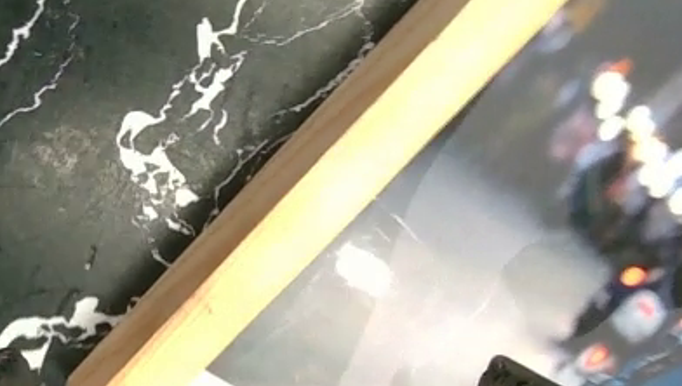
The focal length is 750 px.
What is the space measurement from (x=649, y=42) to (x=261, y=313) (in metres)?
0.137

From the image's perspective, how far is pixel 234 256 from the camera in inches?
7.90

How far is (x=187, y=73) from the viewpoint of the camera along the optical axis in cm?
19.3

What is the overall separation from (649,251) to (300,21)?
151 mm

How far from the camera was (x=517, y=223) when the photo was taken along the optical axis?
0.245m

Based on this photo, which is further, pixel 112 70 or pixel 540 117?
pixel 540 117

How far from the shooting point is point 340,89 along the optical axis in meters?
0.208

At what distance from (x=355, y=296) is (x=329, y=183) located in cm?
5.0

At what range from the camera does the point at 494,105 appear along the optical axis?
0.220 m

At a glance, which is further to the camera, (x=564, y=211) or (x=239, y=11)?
(x=564, y=211)

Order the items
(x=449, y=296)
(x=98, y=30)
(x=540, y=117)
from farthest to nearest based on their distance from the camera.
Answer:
1. (x=449, y=296)
2. (x=540, y=117)
3. (x=98, y=30)

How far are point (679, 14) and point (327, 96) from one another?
10.5cm

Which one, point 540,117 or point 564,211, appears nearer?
point 540,117

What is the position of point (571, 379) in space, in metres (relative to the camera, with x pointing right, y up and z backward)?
(0.086, -0.070, -0.284)

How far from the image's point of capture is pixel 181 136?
19.9 cm

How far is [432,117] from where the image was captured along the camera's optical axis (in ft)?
0.669

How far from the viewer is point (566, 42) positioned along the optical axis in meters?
0.220

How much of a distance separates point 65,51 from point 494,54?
107mm

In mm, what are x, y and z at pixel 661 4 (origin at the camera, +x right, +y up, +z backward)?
(90, 52, -228)

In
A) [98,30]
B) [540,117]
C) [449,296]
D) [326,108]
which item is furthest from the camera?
[449,296]

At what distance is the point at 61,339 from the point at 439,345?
124mm

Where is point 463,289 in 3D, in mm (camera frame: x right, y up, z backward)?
(40, -32, -250)

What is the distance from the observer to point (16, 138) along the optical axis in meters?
0.183
